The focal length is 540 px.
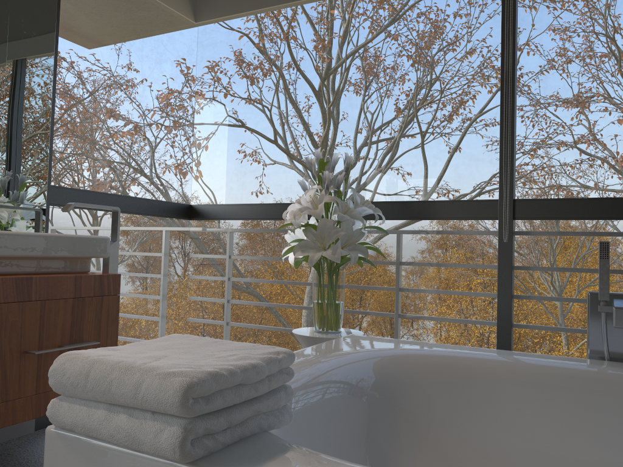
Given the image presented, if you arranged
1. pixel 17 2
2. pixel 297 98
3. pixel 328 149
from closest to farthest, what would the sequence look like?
pixel 17 2, pixel 297 98, pixel 328 149

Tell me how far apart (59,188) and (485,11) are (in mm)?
3734

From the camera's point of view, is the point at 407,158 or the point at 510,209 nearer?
the point at 510,209

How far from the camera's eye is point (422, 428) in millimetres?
1635

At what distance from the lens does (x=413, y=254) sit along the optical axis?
4.48 m

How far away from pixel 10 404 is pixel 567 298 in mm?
4735

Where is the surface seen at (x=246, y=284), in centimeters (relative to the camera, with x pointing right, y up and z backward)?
(-185, -162, -1537)

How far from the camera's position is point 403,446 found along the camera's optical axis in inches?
62.8

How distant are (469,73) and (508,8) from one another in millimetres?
2142

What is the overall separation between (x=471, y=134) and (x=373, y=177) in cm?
1178

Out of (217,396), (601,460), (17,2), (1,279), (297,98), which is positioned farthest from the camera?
(297,98)

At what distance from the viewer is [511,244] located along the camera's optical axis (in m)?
2.39

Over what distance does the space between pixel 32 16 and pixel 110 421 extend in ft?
6.88

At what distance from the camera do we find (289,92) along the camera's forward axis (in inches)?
549

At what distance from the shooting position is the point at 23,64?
7.45 ft

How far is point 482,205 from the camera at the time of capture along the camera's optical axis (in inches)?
97.3

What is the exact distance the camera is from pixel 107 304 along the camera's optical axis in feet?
6.86

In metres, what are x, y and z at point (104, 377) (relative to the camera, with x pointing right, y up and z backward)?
(-0.32, -0.23, -0.84)

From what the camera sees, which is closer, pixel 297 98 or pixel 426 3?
pixel 426 3

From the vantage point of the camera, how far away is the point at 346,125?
16.6ft

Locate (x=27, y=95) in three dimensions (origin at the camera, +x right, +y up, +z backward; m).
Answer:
(-1.21, 0.56, -2.29)

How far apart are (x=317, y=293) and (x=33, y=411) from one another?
3.66ft

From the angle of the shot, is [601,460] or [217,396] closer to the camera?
[217,396]
